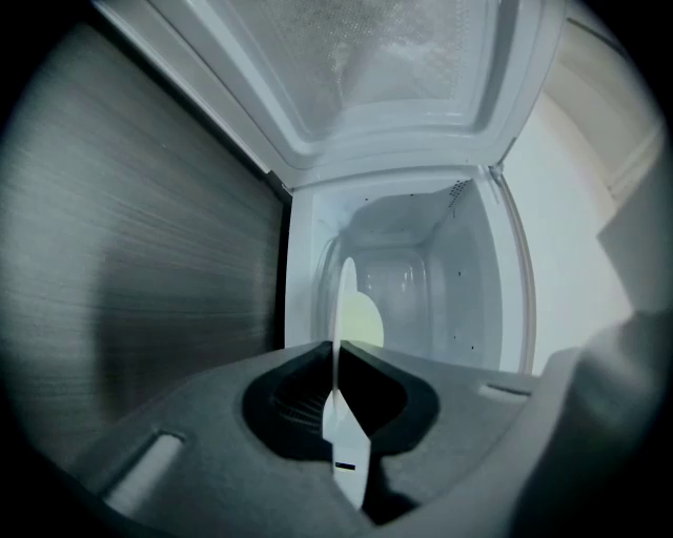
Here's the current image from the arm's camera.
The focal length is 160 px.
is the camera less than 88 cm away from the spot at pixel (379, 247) Yes
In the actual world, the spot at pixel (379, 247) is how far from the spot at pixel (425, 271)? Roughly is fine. 13 cm
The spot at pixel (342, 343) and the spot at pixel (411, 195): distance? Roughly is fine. 18 cm
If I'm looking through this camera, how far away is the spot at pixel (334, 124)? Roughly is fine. 10 cm
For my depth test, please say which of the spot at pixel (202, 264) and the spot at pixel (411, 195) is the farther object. The spot at pixel (411, 195)
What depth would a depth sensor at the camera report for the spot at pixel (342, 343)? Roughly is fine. 10 cm
